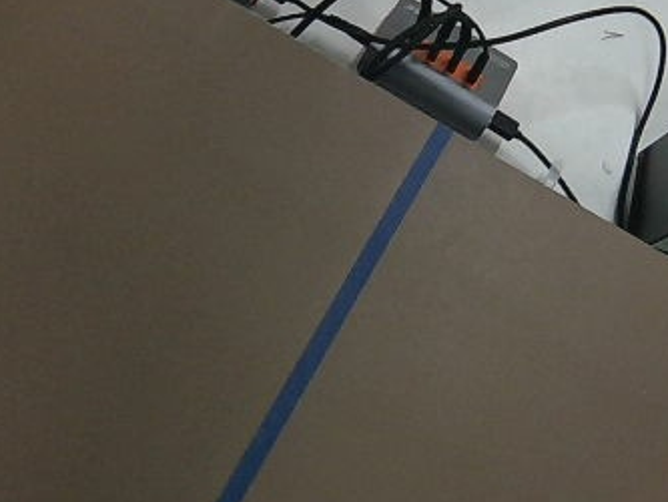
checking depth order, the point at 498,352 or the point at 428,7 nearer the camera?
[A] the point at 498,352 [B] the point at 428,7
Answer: [A]
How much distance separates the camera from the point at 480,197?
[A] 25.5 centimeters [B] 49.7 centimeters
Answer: [B]
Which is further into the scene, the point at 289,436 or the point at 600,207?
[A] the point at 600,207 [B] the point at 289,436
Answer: [A]
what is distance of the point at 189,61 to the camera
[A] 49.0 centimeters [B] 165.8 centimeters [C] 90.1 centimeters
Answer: [A]
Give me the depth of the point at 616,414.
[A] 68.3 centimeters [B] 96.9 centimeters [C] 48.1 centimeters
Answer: [C]
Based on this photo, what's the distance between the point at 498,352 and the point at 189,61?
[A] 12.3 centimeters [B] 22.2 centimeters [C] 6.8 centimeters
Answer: [B]
